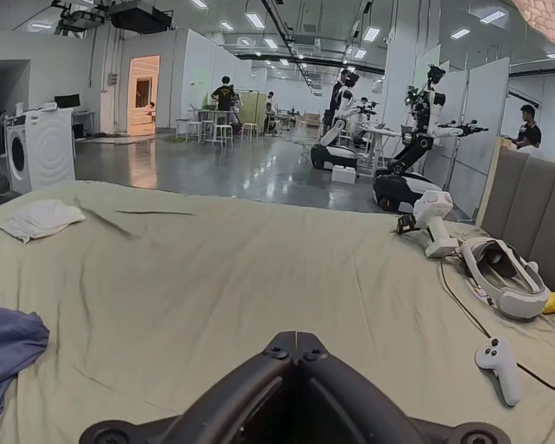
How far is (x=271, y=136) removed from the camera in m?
6.46

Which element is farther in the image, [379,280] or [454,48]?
[454,48]

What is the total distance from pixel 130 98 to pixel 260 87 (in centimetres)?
370.7

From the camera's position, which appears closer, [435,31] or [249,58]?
[435,31]

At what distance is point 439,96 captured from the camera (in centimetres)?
189.7

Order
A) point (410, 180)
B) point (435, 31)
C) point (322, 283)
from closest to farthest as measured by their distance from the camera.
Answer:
point (322, 283) → point (410, 180) → point (435, 31)

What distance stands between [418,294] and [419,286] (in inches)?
1.41

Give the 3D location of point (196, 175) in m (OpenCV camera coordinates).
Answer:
(-1.032, -0.586, 3.241)

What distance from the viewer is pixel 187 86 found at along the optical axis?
20.414 feet

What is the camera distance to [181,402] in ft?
0.87

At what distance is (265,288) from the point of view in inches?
19.48

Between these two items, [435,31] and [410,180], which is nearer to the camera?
[410,180]

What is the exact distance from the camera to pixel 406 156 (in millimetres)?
2353

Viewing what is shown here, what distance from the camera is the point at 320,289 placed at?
0.51m

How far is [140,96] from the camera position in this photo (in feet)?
21.19

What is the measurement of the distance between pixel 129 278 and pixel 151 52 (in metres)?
7.76

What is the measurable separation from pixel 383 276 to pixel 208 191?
2421 mm

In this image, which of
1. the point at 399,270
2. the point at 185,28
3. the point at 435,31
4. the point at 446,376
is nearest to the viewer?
the point at 446,376

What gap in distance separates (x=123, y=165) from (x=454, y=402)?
4.35 meters

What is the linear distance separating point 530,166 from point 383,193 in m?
1.86

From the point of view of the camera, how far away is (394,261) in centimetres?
63.1

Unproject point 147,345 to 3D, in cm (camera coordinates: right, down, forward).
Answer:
(-19.2, 18.0, 33.5)

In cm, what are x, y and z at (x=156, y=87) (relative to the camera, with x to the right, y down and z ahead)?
(-335.4, -362.2, 619.3)
